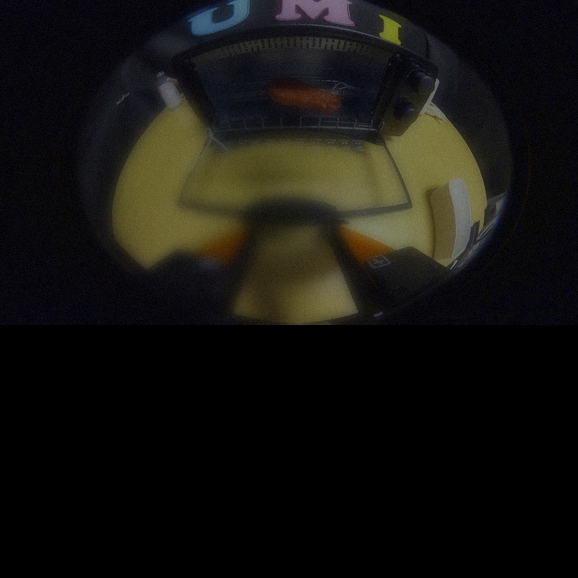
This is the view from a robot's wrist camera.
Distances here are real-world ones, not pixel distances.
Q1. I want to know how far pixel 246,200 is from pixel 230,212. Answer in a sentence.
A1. It comes to 2.8cm.

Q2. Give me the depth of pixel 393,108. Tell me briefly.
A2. 14.4cm.

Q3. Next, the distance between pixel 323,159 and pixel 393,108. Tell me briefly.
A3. Just about 13.0cm.

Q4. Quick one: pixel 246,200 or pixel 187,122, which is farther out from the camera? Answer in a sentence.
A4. Pixel 187,122 is further.

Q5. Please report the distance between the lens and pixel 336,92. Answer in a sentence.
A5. That's 20.7cm.

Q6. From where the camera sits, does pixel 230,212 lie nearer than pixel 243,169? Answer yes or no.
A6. Yes.

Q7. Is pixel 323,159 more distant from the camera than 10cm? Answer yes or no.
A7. Yes.

